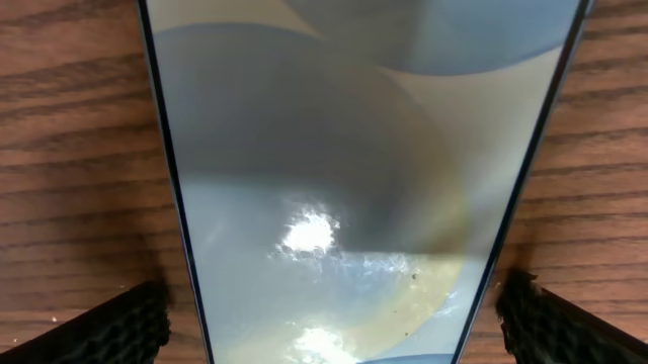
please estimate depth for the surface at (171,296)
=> That's 9.9 centimetres.
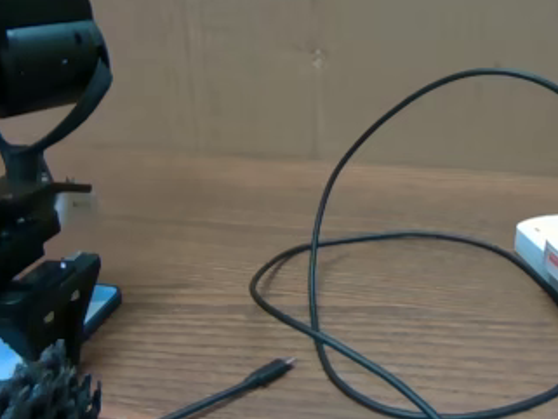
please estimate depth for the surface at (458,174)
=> That's 58.6 centimetres.
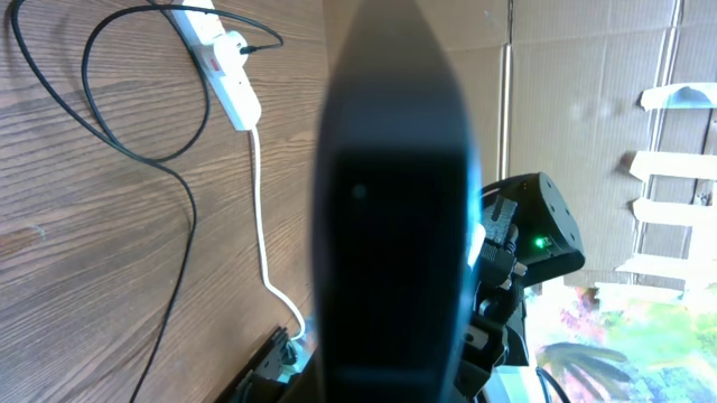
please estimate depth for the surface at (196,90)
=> That's 52.7 centimetres.
